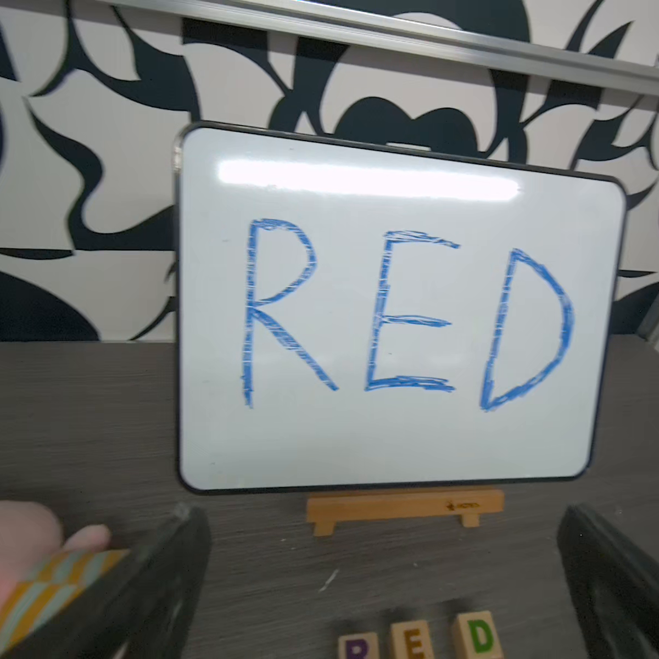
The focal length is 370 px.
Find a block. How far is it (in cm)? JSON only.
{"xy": [475, 637], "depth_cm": 30.1}
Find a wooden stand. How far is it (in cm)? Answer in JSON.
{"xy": [428, 502], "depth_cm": 36.3}
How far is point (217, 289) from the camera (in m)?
0.306
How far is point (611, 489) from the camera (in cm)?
47.5
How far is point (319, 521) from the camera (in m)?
0.370
